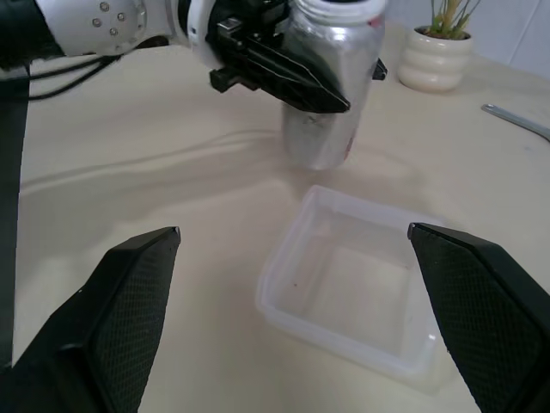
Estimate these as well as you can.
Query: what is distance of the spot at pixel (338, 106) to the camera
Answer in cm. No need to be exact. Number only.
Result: 20
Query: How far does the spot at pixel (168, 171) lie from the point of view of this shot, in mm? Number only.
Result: 343
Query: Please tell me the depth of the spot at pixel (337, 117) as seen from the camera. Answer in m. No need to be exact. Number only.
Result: 0.22
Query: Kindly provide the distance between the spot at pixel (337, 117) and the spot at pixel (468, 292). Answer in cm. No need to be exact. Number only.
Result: 17
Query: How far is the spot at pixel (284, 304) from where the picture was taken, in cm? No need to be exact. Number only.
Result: 23
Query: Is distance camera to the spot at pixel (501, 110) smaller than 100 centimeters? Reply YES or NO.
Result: YES
